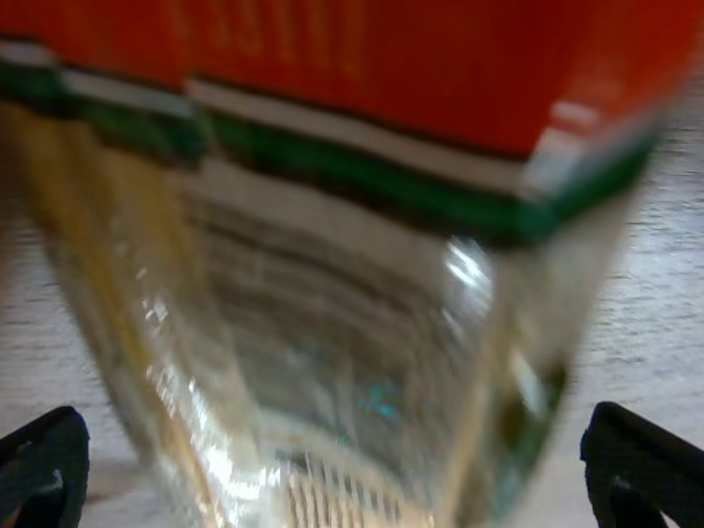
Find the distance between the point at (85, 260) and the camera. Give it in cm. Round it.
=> 10 cm
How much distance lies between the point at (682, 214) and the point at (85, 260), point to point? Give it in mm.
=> 130 mm
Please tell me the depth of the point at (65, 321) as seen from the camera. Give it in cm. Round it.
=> 11 cm
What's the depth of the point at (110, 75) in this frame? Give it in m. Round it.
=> 0.08 m
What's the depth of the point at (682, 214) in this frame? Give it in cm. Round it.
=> 10 cm
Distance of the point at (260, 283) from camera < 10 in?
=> yes
